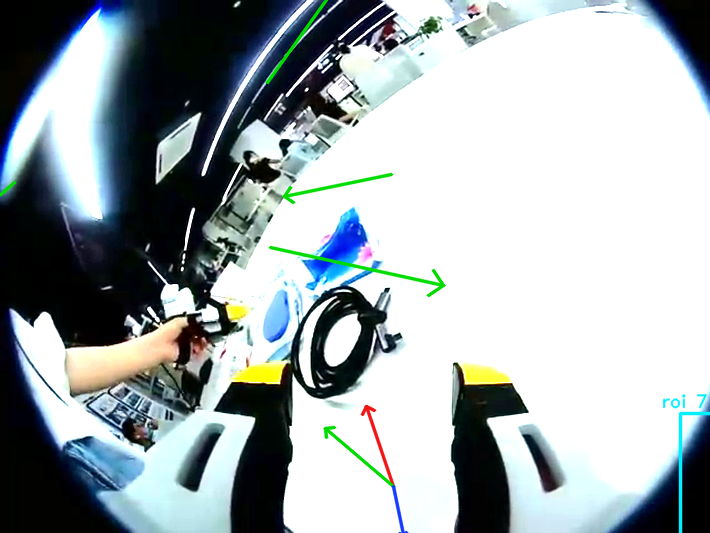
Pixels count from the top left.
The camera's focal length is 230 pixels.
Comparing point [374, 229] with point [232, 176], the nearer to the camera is point [374, 229].
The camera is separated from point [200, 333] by 34.8 cm.
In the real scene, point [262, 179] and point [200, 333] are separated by 375.3 cm, point to point.
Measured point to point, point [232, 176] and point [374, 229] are 584.2 cm apart.
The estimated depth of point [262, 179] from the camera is 348.4 cm.
